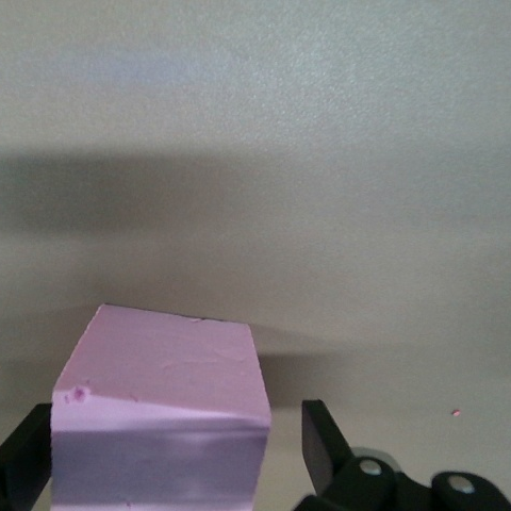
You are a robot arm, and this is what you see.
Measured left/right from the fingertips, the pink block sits 0.3 cm to the left.
